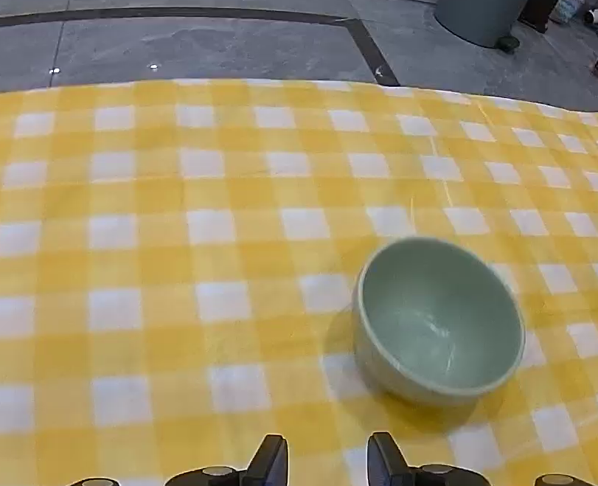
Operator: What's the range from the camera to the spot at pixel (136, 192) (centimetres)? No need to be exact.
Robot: 35
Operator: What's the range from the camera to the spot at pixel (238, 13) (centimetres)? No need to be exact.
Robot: 134
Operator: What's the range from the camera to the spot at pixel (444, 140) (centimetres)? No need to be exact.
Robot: 47
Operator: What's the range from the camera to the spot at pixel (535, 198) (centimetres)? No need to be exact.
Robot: 44
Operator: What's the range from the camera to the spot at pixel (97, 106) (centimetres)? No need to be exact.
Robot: 40
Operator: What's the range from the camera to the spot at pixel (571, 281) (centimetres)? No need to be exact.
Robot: 39
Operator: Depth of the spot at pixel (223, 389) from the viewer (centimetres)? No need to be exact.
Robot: 28
